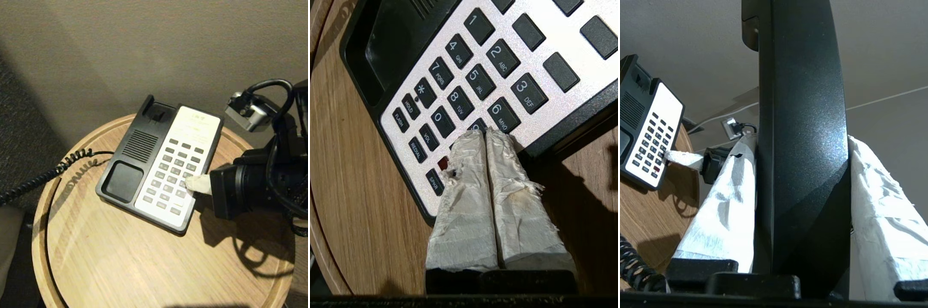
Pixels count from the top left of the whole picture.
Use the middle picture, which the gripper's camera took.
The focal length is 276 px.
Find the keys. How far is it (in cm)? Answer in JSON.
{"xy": [480, 81], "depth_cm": 13.9}
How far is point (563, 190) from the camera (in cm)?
15.6
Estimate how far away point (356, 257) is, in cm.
25.5
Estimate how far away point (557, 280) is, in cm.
6.6
